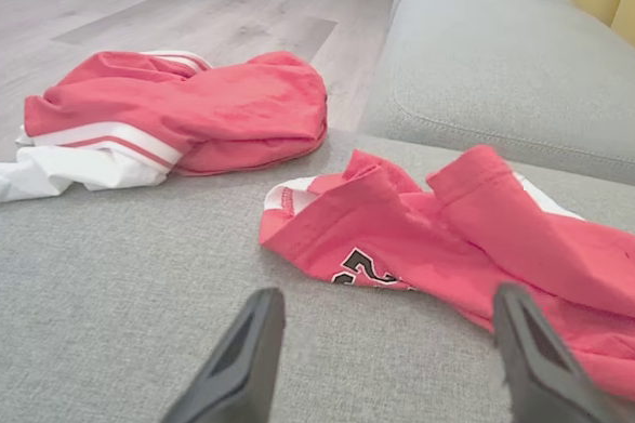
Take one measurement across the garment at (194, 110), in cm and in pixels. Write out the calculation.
Physical size: about 21.0 cm
Opposite edges: (24, 129), (326, 96)
Apparent size = sqrt((326 - 24)^2 + (129 - 96)^2) = 304 px
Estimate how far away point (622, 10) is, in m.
1.44
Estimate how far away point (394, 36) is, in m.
0.99
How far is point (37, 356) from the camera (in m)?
0.22
